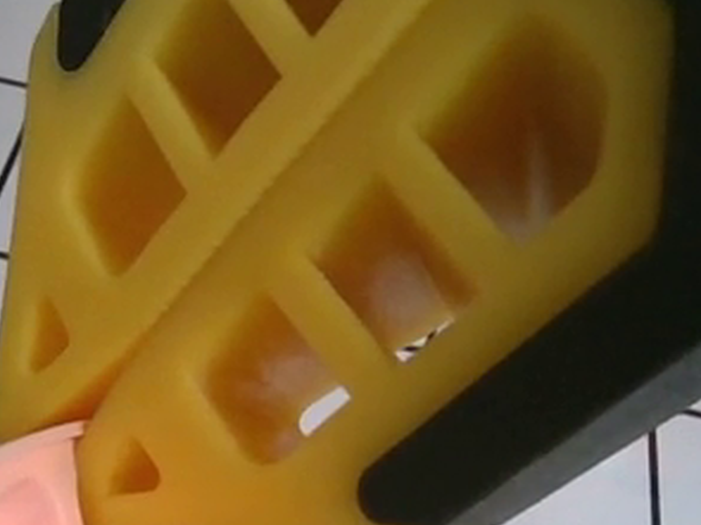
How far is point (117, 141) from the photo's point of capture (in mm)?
77

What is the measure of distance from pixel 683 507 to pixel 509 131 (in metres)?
0.363

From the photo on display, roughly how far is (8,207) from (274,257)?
0.371 meters

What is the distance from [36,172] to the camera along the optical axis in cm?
7.9

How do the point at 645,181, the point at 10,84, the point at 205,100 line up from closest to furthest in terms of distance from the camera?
the point at 645,181
the point at 205,100
the point at 10,84

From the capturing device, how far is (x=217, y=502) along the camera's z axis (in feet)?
0.225

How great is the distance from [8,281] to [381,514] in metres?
0.040

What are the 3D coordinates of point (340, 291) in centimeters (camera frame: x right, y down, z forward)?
(-0.1, 0.2, 6.9)

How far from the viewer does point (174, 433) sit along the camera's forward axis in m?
0.071

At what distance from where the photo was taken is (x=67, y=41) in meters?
0.077

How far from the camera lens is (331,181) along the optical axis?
0.064 meters

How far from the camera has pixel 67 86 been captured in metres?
0.077

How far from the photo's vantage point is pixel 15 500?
0.065 metres

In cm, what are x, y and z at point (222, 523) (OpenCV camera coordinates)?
(-1.0, 2.0, 6.8)

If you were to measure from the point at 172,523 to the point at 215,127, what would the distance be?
31mm

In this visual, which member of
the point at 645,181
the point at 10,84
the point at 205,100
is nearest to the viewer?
the point at 645,181

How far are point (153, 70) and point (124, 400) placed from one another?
0.026 metres

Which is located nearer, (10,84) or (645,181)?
(645,181)

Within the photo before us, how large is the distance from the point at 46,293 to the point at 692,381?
51mm

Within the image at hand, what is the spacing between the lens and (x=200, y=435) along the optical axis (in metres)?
0.070

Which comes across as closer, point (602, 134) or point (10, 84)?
point (602, 134)

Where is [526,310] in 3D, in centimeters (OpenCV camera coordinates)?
(1.0, 0.3, 5.7)

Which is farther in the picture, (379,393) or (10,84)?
(10,84)
